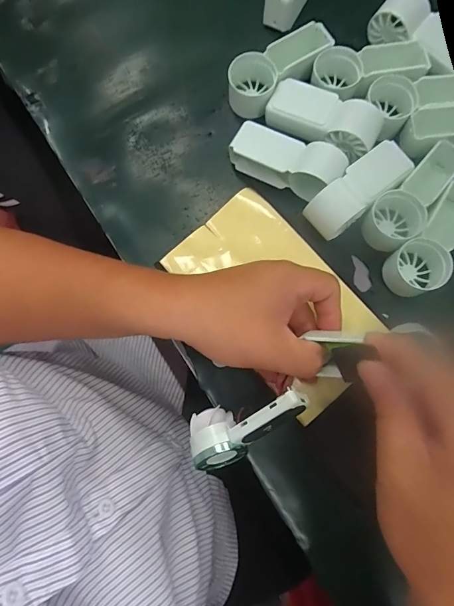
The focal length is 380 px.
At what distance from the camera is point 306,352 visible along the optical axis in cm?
23.9

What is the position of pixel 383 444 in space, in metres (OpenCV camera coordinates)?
(0.080, 0.072, 0.194)

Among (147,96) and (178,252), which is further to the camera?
(147,96)

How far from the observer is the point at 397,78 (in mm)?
307

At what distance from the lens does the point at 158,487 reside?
0.921 feet

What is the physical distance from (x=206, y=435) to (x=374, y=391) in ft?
0.380

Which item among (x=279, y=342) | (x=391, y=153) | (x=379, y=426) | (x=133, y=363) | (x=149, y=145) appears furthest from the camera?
(x=133, y=363)

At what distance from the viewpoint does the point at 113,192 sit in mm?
334

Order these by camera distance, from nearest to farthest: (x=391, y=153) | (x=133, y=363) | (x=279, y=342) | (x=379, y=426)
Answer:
(x=379, y=426), (x=279, y=342), (x=391, y=153), (x=133, y=363)

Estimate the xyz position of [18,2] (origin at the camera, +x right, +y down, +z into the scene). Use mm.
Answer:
(-207, -298, 379)

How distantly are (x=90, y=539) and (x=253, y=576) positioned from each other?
0.908 feet

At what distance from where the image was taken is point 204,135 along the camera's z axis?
34.0 centimetres

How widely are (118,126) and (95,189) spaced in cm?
6.6

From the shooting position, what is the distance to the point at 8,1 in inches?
15.07

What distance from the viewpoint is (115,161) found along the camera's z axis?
337 millimetres

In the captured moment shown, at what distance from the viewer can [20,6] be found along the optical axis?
1.233 feet

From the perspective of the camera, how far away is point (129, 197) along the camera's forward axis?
332 mm

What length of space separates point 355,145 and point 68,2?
0.991ft

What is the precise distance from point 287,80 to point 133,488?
34.1 cm

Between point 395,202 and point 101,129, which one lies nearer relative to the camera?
point 395,202

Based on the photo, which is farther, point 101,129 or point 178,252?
point 101,129

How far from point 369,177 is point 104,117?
0.241 meters

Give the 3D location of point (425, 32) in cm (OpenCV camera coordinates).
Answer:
(16.7, -22.8, 32.1)
